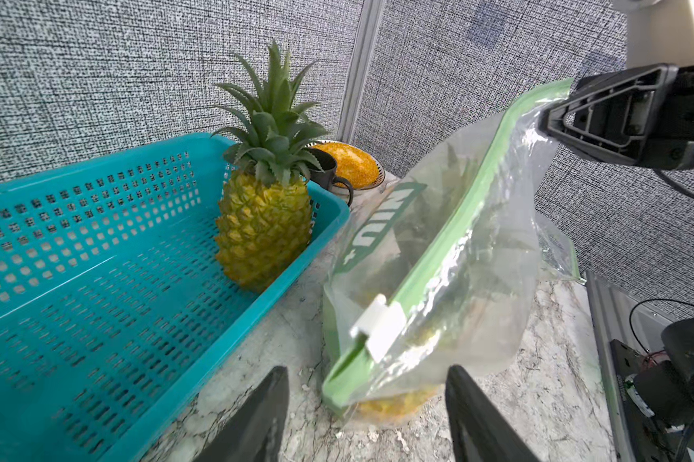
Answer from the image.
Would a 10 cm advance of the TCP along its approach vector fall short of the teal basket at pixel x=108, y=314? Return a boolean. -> True
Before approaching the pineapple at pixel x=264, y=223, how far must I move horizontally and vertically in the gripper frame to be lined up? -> Left: 10.2 cm and down: 3.8 cm.
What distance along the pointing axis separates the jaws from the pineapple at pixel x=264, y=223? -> Roughly 18.7 cm.
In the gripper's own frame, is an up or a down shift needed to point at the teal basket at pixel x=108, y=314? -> Down.
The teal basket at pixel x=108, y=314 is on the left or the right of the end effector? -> Left.
